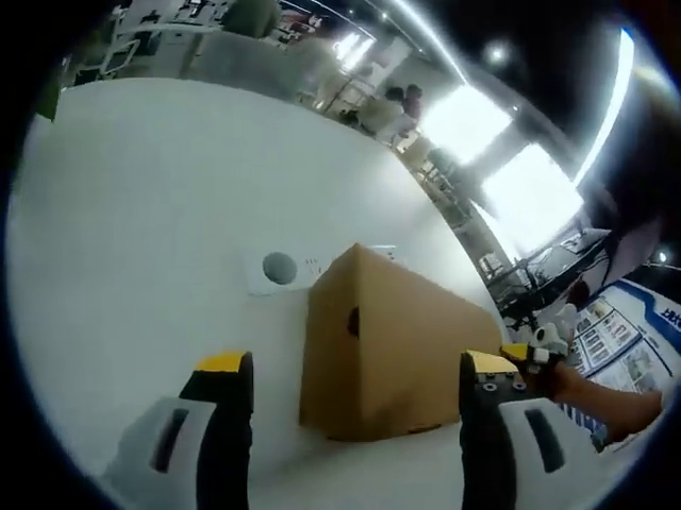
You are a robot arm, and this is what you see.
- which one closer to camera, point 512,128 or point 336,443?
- Point 336,443.
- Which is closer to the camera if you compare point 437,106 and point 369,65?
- Point 369,65.
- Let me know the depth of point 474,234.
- 7 ft.
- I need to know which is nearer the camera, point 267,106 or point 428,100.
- Point 267,106.
